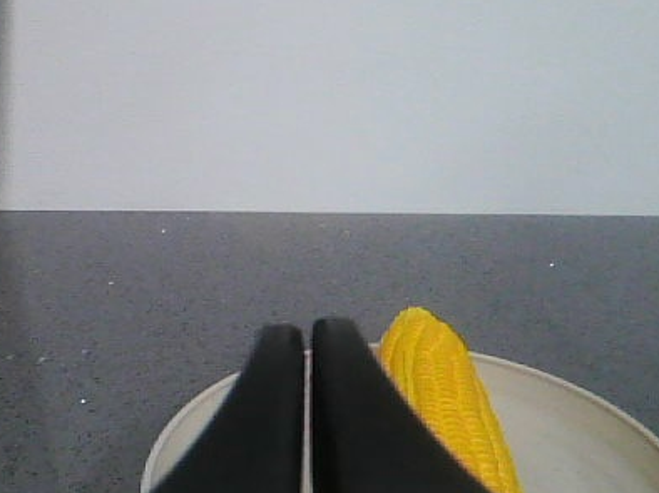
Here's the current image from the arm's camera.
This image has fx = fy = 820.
Query: Between point (273, 22) and point (494, 345), which is nearer the lens?
Result: Point (494, 345)
Query: camera to point (363, 371) distance pls
I need it in centimeters.
Result: Approx. 10.5 cm
Query: Give me the direct distance from point (241, 79) to point (494, 345). I need it in centimeters.
Result: Approx. 31.7 cm
Query: please estimate depth for point (435, 97)
I need it in centimeters.
Result: Approx. 66.4 cm
Query: Can you tell me whether point (241, 79) or point (509, 366) is closer to the camera?
Result: Point (509, 366)
Query: Estimate the distance from the camera to point (607, 34). I need it in centimeters.
Result: Approx. 65.6 cm
Query: Compute the norm of the vector from point (273, 22) to point (363, 371). I need it in centimeters.
Result: Approx. 57.1 cm
